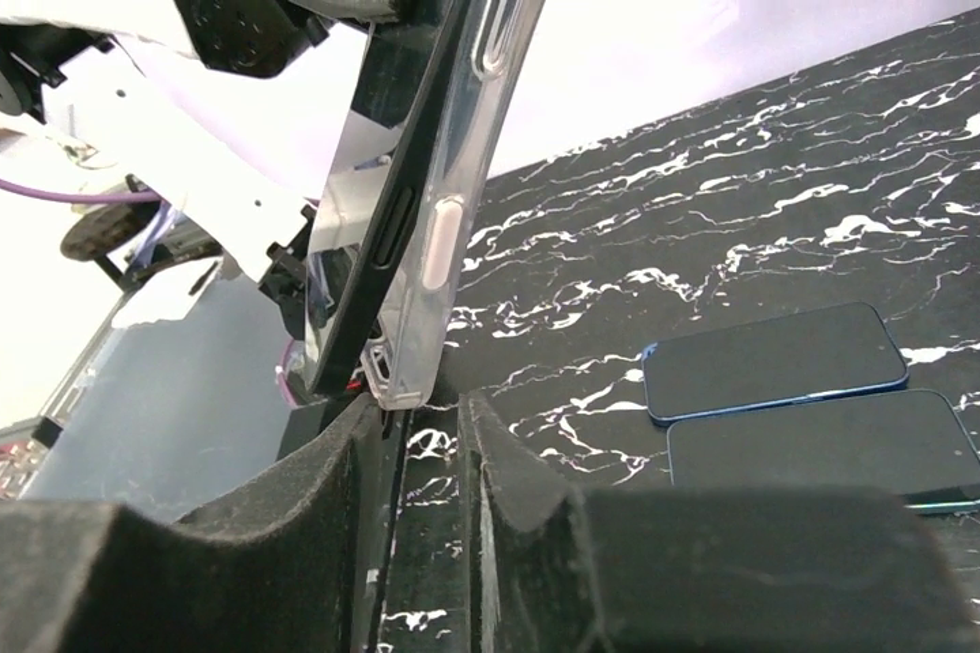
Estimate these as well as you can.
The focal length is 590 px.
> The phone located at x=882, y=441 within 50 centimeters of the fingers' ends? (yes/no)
Yes
